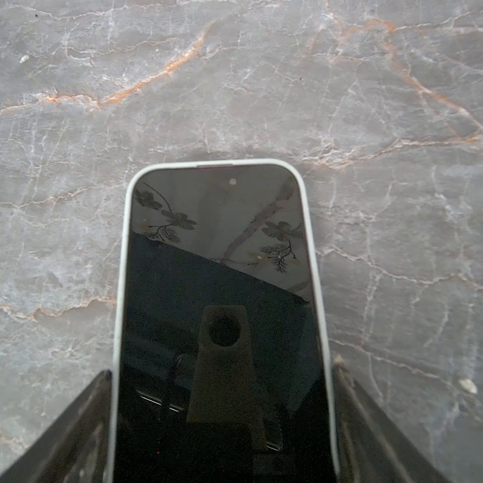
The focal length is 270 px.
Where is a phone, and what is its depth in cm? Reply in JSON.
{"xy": [215, 238], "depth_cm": 12.1}
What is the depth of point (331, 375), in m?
0.096
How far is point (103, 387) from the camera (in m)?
0.083
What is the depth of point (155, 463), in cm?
9.7
